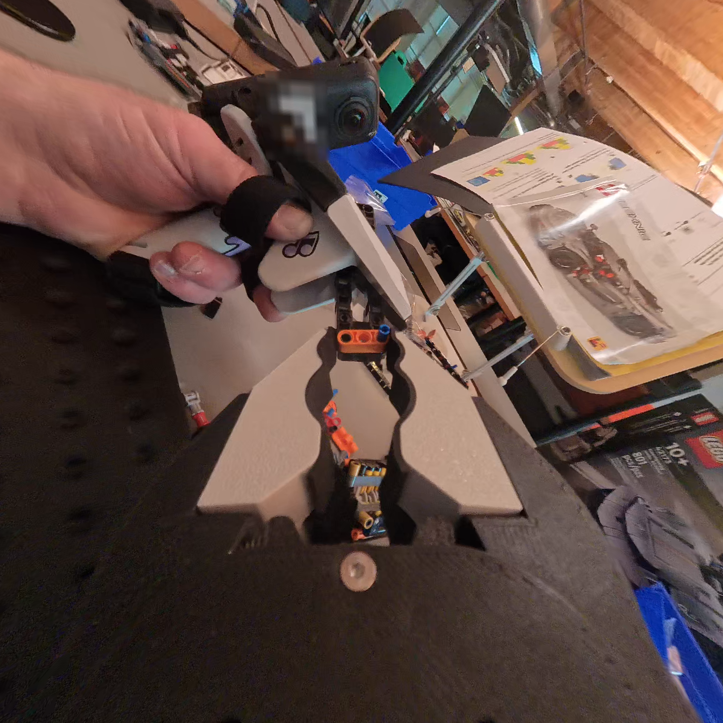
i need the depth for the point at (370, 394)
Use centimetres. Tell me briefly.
33.4 centimetres from the camera.
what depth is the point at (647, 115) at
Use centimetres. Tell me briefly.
462.5 centimetres.
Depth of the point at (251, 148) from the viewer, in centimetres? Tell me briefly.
Around 16.4 centimetres.
